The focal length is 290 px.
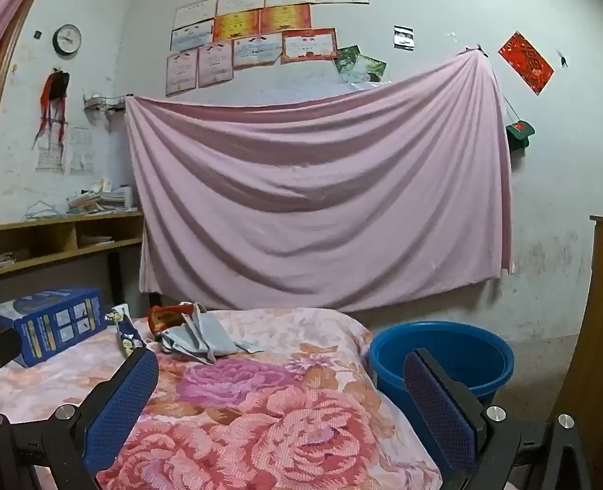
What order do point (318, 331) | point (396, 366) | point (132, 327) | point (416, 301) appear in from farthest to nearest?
1. point (416, 301)
2. point (396, 366)
3. point (318, 331)
4. point (132, 327)

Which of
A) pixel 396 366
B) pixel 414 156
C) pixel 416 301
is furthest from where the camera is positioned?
pixel 416 301

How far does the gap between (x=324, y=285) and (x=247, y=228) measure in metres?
0.422

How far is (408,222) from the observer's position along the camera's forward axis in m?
1.197

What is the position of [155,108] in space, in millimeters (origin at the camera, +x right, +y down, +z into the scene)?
(-730, -719, 1262)

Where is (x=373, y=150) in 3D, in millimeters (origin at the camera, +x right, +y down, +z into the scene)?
(314, -412, 1205)

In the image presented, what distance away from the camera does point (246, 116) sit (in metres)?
1.233

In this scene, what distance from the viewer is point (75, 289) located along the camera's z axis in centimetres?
39.2

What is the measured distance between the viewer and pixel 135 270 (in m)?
1.460

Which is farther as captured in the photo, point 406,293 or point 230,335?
point 406,293

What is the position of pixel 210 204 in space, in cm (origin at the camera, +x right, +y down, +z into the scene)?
(-41.2, -18.8, 128.5)

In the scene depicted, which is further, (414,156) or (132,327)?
(414,156)

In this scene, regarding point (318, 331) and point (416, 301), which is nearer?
point (318, 331)

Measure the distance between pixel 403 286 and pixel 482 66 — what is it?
1.189m

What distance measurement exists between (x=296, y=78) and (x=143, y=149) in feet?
2.710

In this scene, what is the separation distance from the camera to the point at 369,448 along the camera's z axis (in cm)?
19.3

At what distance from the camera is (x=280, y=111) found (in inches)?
47.76

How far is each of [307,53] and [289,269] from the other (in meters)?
1.057

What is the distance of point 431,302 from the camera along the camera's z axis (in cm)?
127.4

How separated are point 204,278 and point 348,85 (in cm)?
111.9

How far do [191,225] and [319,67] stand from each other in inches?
38.31

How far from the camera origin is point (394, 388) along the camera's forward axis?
367 millimetres

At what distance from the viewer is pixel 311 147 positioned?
1224 mm
